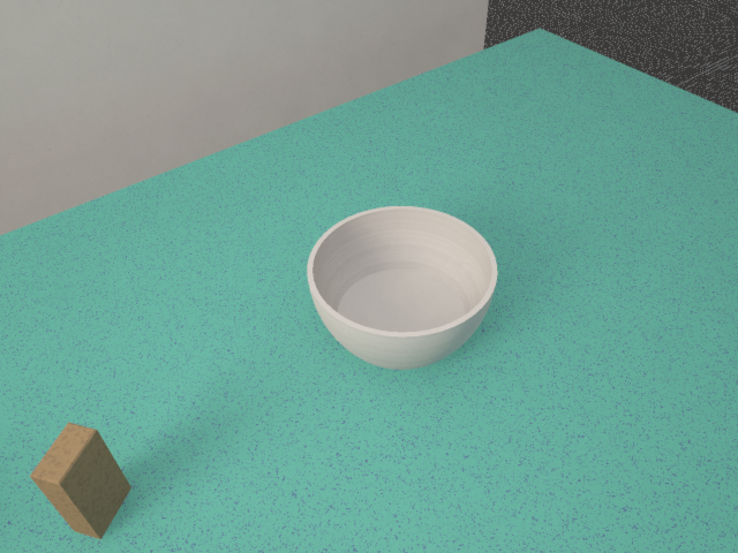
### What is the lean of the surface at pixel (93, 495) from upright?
0°

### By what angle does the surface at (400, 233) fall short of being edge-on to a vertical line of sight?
13°

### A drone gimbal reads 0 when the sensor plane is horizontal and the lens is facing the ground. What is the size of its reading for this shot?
46°

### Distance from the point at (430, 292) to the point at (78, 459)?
23.8 cm

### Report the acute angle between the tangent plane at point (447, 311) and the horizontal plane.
0°

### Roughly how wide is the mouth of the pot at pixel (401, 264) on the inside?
11.0 cm

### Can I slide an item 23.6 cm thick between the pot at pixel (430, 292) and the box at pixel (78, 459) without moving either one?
No

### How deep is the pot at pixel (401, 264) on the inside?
4.5 cm

